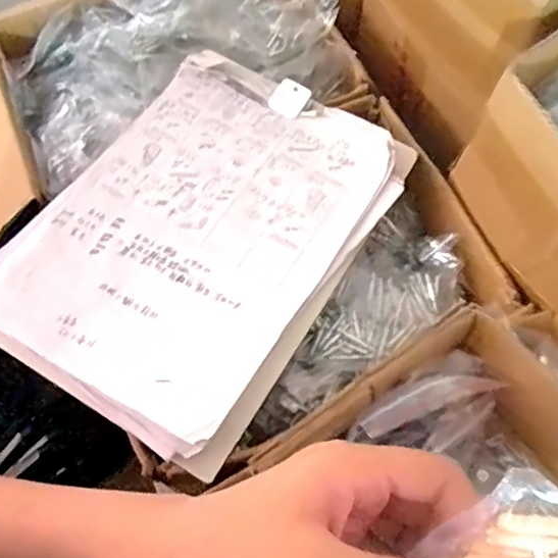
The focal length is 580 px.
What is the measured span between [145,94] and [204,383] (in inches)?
11.25

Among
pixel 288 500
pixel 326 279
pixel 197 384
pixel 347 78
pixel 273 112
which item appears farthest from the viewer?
pixel 347 78

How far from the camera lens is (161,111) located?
51.3 cm

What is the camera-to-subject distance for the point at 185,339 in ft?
1.379

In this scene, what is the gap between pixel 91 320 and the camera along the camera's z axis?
427mm

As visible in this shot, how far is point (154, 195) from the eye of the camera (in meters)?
0.479

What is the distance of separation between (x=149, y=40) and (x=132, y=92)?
0.069 meters

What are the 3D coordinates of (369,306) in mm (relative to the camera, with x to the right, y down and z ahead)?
(75, 23, 478)

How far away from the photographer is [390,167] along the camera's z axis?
0.481 m

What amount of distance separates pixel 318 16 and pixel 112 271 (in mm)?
347

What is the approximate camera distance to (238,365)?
1.319 ft

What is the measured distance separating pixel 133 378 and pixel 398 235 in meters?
0.260

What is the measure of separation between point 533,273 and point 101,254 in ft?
1.100

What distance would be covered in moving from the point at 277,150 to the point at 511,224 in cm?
19.9

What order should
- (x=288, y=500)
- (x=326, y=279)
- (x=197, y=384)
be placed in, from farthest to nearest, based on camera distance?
(x=326, y=279)
(x=197, y=384)
(x=288, y=500)

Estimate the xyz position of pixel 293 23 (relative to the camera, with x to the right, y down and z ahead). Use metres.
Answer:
(0.014, -0.258, 0.589)

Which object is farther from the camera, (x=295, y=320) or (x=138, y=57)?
(x=138, y=57)

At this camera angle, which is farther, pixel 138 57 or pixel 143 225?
pixel 138 57

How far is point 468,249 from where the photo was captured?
0.490m

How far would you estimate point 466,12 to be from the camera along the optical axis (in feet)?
1.622

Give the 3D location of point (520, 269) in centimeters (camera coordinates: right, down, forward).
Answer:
(18.9, -0.7, 45.2)

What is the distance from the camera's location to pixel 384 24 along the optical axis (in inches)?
24.33
